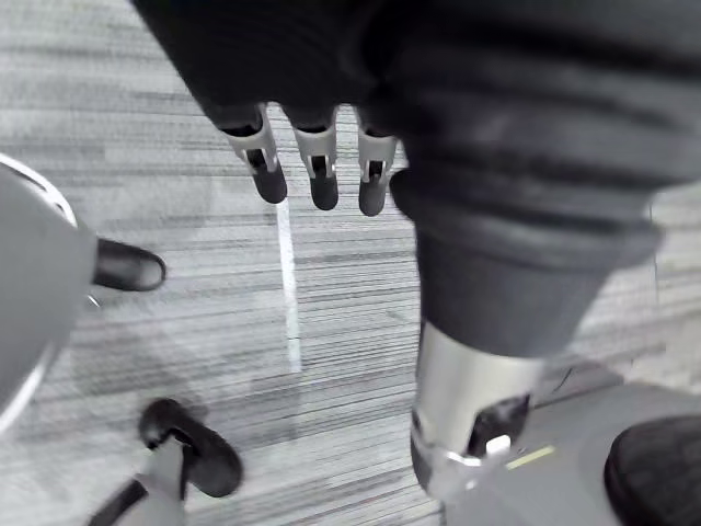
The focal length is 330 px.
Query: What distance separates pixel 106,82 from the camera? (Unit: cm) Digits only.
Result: 48.0
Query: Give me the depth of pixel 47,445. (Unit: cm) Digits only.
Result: 47.4
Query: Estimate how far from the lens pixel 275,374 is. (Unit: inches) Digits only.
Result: 22.7
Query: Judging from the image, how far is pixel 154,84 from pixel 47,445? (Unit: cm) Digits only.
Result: 55.1
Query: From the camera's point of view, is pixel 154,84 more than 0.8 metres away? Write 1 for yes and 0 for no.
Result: 0
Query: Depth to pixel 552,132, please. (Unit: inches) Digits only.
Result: 1.9
